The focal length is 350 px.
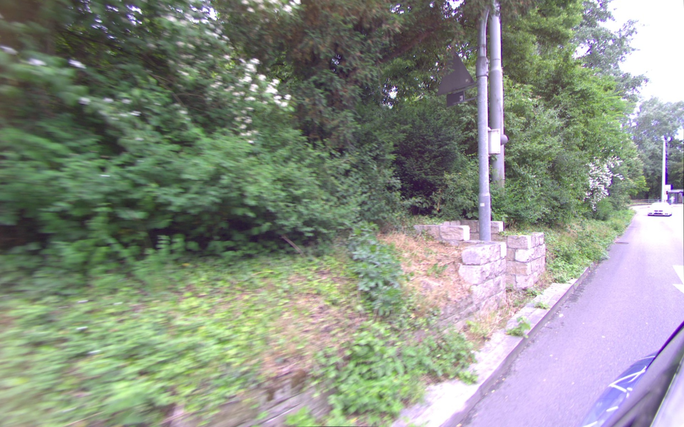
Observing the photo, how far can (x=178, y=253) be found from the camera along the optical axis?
281 centimetres

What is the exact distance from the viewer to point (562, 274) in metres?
7.00

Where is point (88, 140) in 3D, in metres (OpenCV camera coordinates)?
(-1.74, -0.46, 2.47)

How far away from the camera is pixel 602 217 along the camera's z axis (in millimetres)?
18723

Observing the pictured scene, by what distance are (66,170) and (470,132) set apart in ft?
22.2

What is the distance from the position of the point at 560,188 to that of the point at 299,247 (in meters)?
11.3

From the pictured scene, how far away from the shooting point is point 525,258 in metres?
6.42

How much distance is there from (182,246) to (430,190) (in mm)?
5727

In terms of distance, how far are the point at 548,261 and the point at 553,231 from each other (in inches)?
142

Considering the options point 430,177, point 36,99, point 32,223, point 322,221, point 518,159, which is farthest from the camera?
point 518,159

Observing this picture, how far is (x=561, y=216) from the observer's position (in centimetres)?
1106

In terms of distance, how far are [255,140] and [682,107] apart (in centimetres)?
9734

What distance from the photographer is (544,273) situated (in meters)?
7.00

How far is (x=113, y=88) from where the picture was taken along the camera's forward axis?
9.18ft

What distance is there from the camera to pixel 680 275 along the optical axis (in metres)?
7.66

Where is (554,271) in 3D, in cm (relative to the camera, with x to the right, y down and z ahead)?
(454, 125, 741)

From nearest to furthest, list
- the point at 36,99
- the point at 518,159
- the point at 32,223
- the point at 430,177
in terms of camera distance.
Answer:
the point at 36,99, the point at 32,223, the point at 430,177, the point at 518,159

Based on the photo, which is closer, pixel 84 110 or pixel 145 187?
pixel 84 110

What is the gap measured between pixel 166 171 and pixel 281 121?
1.76m

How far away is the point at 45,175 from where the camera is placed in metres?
2.05

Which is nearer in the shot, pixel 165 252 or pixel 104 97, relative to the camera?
pixel 104 97

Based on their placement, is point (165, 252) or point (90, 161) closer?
point (90, 161)

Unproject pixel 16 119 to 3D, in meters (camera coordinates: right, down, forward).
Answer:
(-2.28, -0.62, 2.52)
